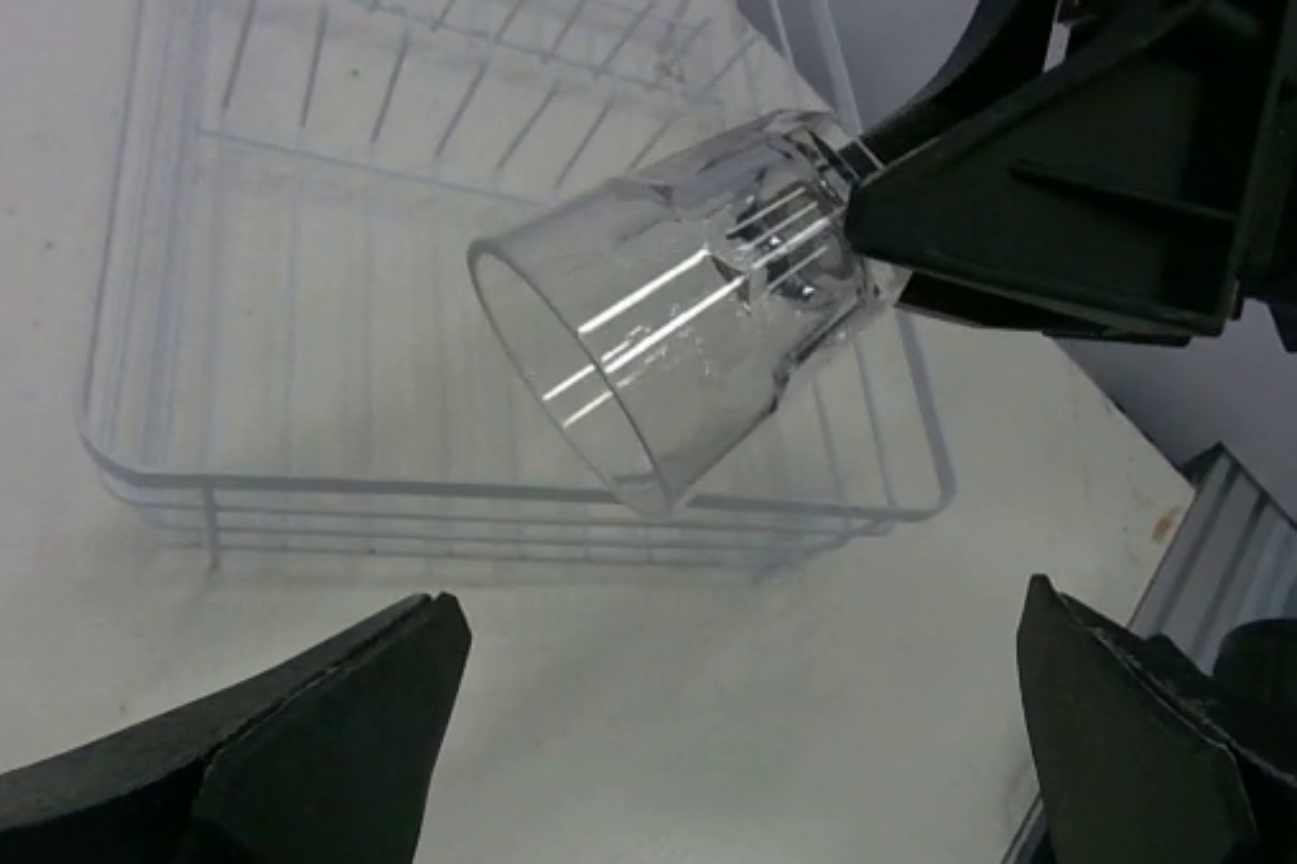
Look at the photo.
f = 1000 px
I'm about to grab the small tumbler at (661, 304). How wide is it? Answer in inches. approximately 2.0 in
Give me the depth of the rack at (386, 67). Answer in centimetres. approximately 51.4 cm
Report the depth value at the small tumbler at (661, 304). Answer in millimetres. approximately 173 mm
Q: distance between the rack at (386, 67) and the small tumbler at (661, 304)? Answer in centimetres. approximately 43.3 cm
